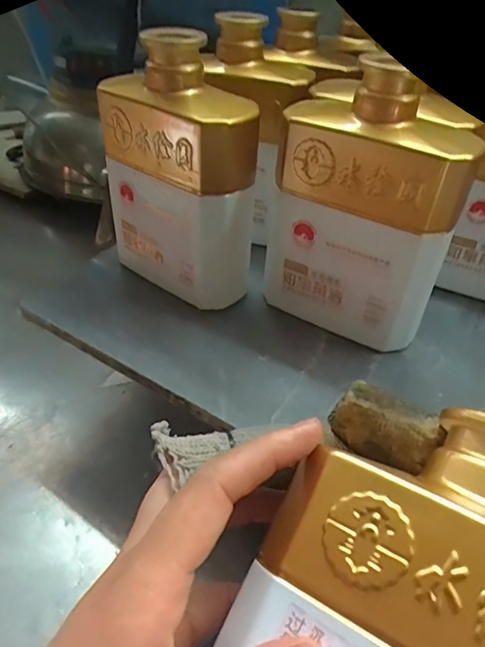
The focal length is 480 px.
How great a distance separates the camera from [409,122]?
0.264 meters

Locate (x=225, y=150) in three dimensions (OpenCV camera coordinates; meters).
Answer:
(-0.010, -0.101, 0.283)

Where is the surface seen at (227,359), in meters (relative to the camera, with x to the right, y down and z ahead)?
(-0.010, 0.025, 0.328)

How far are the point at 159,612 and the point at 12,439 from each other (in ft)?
1.052

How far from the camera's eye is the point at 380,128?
0.264m

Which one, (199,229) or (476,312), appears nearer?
(199,229)

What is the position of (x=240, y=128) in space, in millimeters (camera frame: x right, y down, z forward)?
(-1, -113, 281)

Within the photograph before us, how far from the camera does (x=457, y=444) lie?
0.173 m

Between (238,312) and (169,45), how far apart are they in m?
0.176

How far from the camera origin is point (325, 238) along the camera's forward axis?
0.304 m

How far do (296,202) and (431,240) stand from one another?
0.274ft

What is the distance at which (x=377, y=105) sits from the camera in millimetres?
260

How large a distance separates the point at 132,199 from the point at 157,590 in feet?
0.866

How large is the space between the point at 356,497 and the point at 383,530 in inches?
0.48

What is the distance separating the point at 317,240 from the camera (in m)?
0.307

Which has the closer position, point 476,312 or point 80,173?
point 476,312

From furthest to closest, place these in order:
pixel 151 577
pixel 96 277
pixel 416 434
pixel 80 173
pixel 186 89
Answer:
pixel 80 173
pixel 96 277
pixel 186 89
pixel 416 434
pixel 151 577

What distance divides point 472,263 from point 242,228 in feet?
0.590

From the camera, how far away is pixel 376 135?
26.3 cm

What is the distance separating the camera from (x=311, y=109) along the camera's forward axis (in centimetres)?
29.1

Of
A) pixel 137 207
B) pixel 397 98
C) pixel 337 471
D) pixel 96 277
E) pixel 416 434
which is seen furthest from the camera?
pixel 96 277

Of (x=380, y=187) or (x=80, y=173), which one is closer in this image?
(x=380, y=187)

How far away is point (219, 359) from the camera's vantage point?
12.91 inches
